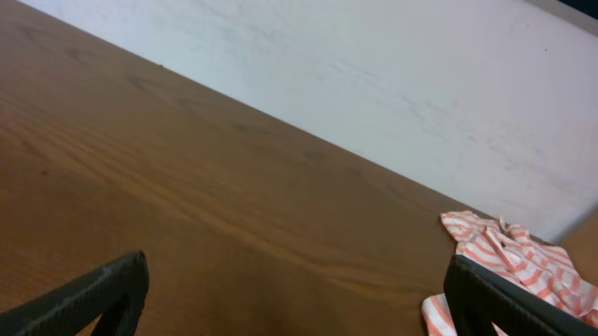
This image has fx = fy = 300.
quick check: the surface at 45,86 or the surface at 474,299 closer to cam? The surface at 474,299.
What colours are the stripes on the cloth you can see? Red and white
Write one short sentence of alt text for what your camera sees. A striped cloth lies crumpled at the right side of a brown wooden table beside a plain wall.
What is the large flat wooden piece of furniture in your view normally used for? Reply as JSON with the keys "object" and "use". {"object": "wooden table", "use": "holding things on its flat top, such as for working or eating"}
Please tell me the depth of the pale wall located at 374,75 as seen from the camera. Roughly 0.555 m.
